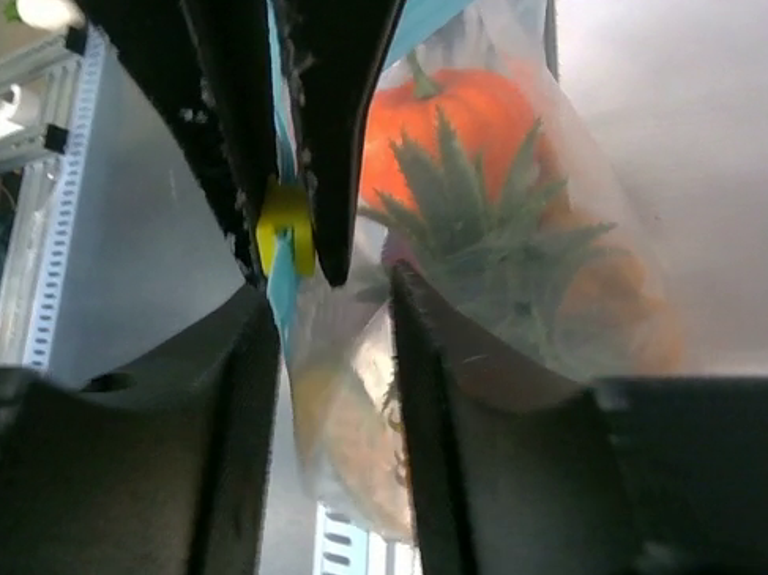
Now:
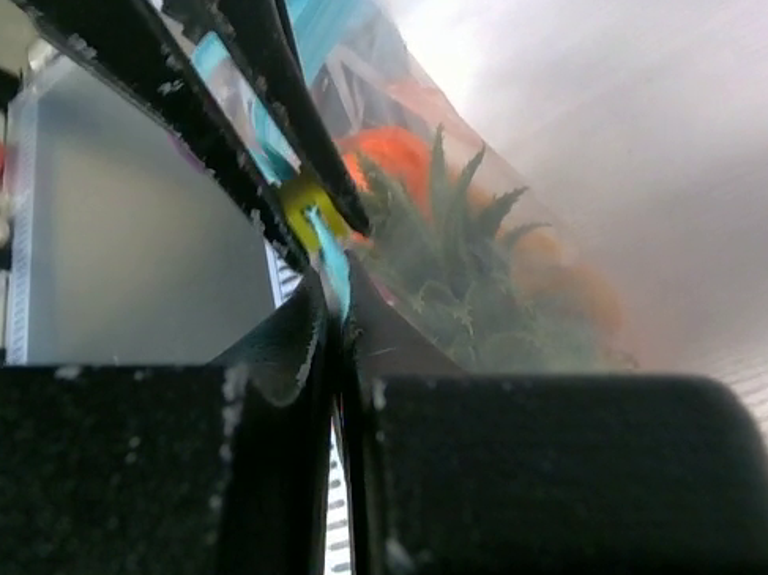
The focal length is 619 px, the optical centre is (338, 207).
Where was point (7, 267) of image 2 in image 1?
[80, 51]
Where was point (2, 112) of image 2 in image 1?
out of view
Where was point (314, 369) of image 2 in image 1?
on the gripper
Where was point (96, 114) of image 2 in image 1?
out of view
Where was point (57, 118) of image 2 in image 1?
out of view
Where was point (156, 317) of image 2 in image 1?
hidden
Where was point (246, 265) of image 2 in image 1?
hidden
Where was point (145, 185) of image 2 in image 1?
hidden
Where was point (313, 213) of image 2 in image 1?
moved
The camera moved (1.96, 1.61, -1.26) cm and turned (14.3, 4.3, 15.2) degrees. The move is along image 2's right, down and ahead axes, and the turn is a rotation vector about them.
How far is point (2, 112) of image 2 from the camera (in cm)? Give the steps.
Match in image 1: out of view, so can't triangulate
Estimated depth ≈ 86.8 cm
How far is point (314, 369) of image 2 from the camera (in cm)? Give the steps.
Match in image 1: it moves with the camera, so can't triangulate
Estimated depth ≈ 8.1 cm
